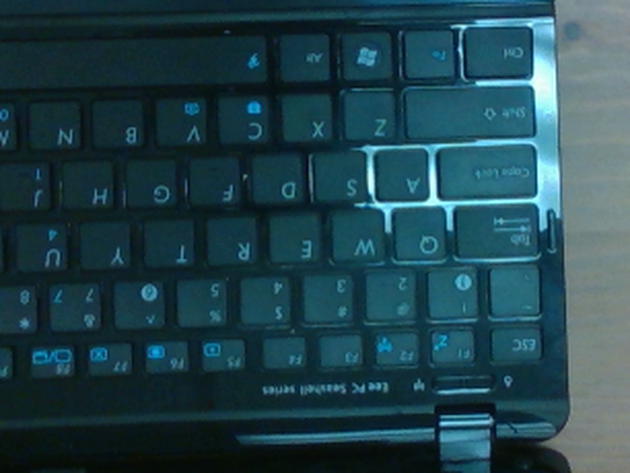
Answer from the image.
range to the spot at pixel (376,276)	308 mm
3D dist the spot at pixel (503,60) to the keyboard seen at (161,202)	91 mm
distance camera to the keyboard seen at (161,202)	309 mm
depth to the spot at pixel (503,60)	302 mm
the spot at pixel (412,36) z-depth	303 mm
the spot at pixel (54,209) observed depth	310 mm
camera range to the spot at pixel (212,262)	310 mm
